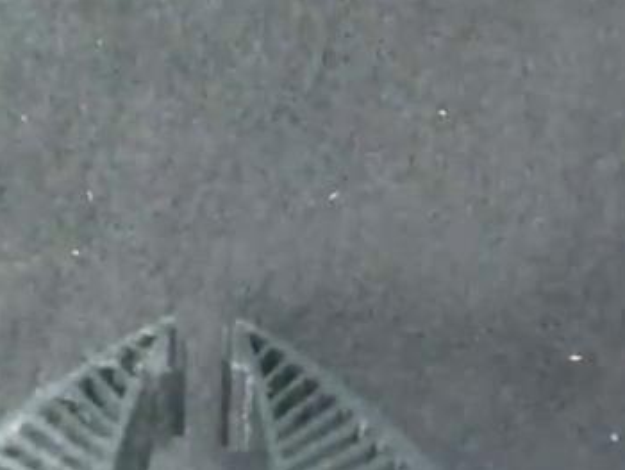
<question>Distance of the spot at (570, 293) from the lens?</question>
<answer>approx. 15.4 cm</answer>
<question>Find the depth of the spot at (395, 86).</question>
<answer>approx. 15.6 cm</answer>
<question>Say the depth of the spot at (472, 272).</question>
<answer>approx. 15.5 cm</answer>
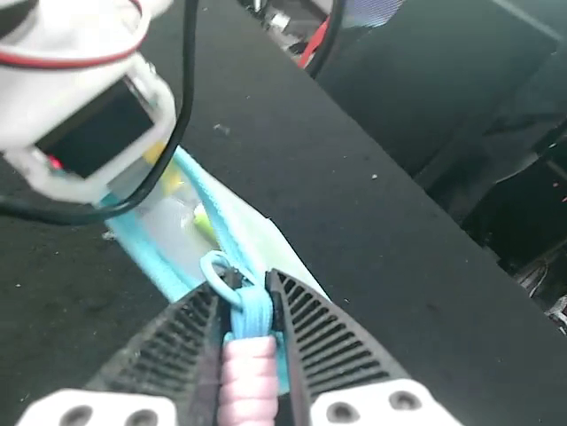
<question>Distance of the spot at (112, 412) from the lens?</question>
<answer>approx. 7.1 cm</answer>
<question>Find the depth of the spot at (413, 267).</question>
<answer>approx. 39.2 cm</answer>
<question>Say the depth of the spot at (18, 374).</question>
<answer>approx. 23.2 cm</answer>
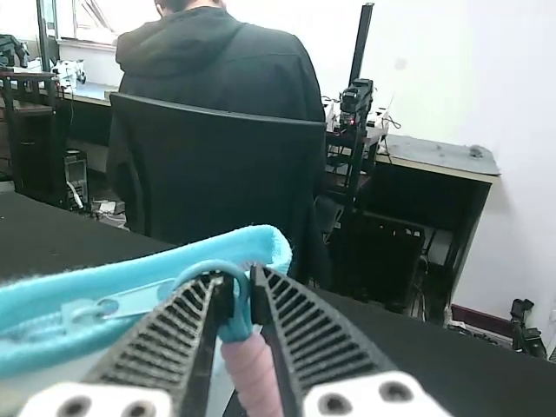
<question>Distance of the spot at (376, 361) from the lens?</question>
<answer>approx. 8.9 cm</answer>
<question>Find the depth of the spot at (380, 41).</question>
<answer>approx. 173.6 cm</answer>
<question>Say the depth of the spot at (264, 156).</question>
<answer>approx. 77.7 cm</answer>
